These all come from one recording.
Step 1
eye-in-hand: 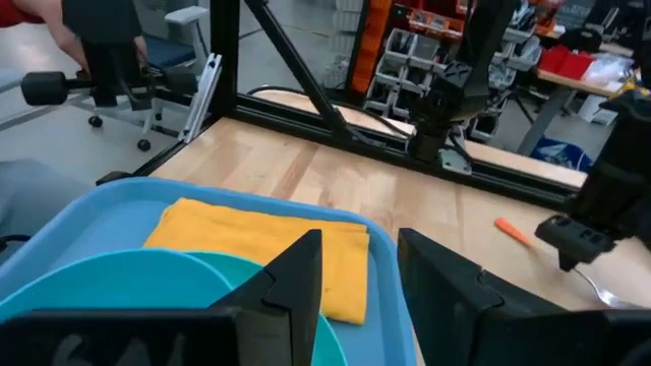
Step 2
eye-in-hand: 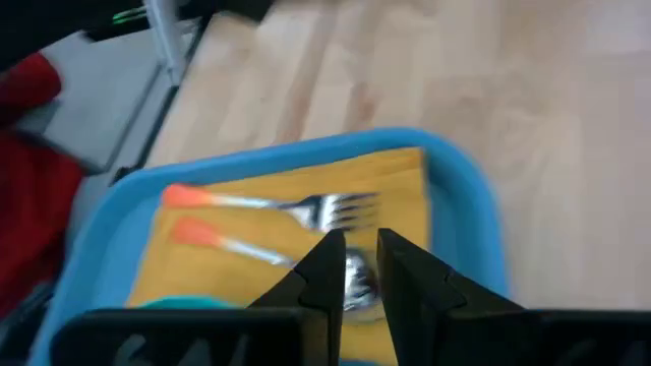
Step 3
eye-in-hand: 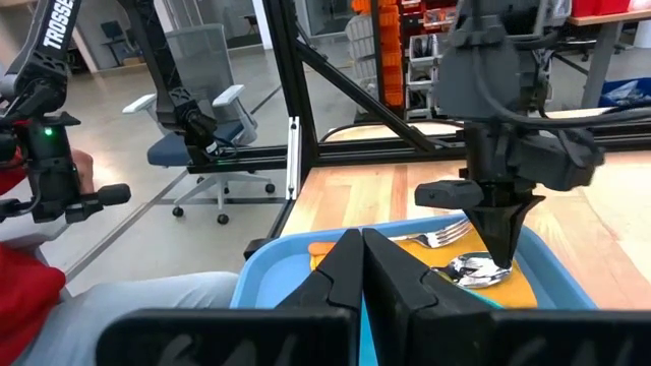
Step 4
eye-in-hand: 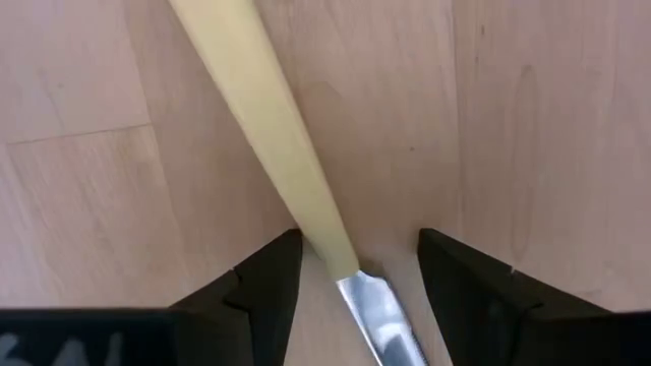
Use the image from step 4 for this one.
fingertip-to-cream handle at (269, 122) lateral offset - 0.026 meters left.
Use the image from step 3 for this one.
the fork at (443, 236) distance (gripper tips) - 0.330 meters.
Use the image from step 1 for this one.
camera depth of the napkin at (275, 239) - 0.367 meters.
